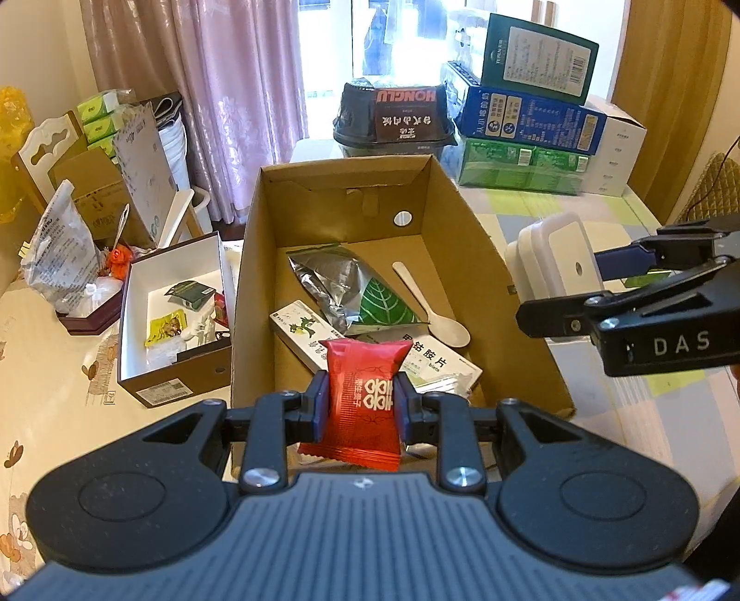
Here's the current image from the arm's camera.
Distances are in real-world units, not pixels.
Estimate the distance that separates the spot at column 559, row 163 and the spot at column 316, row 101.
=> roughly 139.5 cm
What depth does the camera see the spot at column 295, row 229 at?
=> roughly 44.3 cm
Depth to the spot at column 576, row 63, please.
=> roughly 38.1 cm
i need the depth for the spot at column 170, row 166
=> roughly 117.9 cm
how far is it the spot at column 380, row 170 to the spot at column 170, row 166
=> roughly 118.5 cm
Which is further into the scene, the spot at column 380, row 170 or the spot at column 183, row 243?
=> the spot at column 183, row 243
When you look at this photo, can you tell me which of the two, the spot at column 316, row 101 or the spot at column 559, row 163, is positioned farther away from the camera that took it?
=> the spot at column 316, row 101
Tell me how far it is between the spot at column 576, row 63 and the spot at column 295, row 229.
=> roughly 52.0 cm
